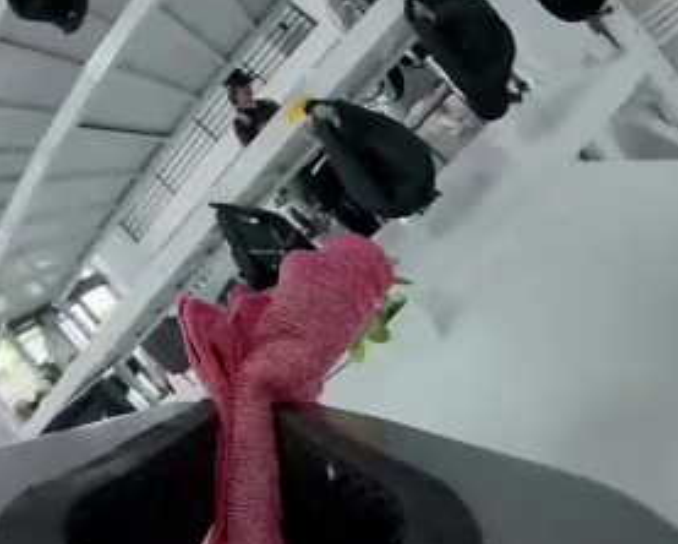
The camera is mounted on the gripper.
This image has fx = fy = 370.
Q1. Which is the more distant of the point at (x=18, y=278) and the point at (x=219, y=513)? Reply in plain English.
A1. The point at (x=18, y=278) is more distant.

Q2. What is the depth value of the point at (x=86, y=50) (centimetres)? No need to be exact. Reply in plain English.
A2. 97 cm, roughly.

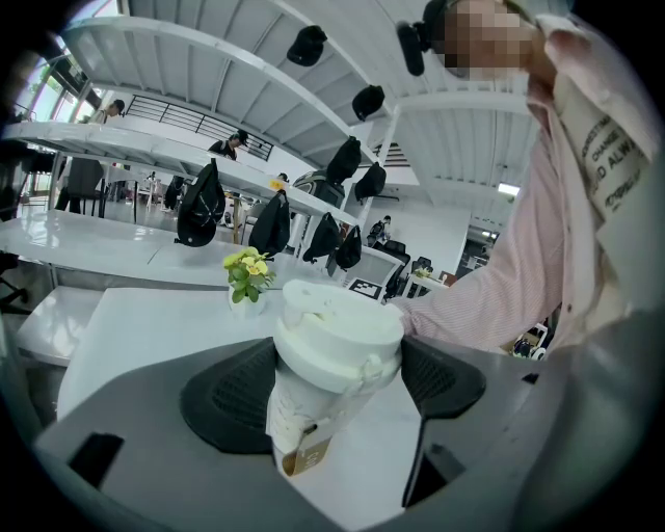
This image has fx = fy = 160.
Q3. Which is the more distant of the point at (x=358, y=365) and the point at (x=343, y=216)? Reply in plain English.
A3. The point at (x=343, y=216) is more distant.

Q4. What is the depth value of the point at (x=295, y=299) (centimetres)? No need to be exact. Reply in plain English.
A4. 8 cm, roughly.

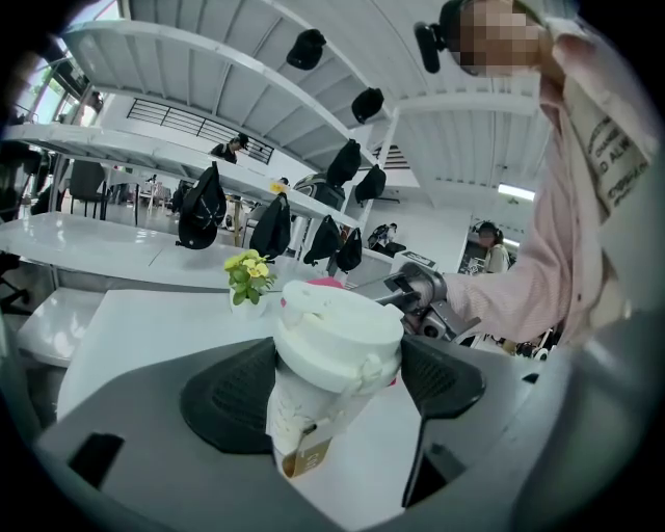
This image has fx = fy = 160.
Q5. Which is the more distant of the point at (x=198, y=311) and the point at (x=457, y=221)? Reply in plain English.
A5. The point at (x=457, y=221) is more distant.

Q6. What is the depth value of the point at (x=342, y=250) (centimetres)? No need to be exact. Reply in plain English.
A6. 95 cm, roughly.

